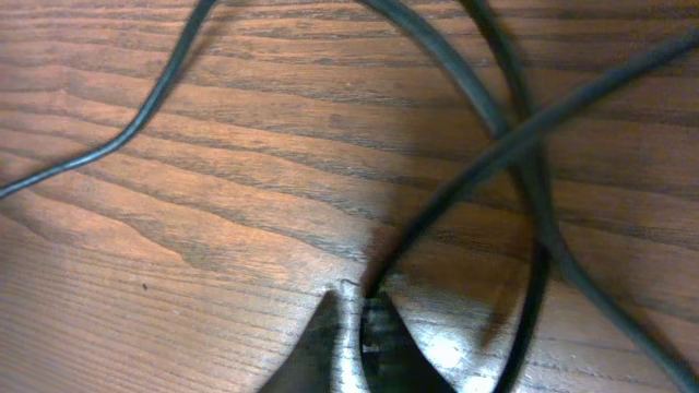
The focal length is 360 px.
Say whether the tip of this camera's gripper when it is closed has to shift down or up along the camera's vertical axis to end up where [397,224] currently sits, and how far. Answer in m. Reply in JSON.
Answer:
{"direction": "up", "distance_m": 0.026}

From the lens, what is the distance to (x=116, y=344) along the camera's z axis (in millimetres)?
154

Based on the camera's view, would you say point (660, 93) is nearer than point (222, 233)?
Yes

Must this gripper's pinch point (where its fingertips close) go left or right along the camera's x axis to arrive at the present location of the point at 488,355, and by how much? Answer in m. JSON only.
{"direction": "right", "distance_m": 0.043}

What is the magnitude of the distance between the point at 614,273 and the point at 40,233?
0.228m

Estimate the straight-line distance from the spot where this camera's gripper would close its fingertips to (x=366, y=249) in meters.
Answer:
0.028

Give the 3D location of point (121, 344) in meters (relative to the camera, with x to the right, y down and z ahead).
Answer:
(-0.098, 0.065, 0.152)

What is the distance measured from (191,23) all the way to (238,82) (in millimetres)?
31

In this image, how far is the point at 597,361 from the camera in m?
0.096

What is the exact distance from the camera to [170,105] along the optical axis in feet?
0.455

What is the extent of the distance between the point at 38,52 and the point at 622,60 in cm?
22.6

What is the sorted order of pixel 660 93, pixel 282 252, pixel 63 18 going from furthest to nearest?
pixel 63 18 > pixel 282 252 > pixel 660 93

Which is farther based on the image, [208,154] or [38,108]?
[38,108]

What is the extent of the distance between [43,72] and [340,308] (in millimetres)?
171

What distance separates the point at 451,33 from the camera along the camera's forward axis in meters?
0.105

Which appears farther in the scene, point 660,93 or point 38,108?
point 38,108

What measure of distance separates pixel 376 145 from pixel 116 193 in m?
0.114

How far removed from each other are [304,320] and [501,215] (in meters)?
0.074

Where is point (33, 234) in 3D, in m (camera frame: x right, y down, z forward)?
(-0.150, 0.019, 0.168)

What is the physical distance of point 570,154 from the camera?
96mm

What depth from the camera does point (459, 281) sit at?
0.107 meters

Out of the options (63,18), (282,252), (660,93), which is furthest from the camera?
(63,18)

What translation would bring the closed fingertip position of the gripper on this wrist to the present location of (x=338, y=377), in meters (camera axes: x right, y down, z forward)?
(-0.003, 0.028, 0.026)

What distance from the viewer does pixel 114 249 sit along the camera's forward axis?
0.497ft

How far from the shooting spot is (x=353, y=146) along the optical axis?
0.380ft

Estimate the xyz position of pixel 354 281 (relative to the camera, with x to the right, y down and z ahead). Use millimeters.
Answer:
(3, 29, 118)

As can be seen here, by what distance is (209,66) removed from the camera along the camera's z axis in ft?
0.434
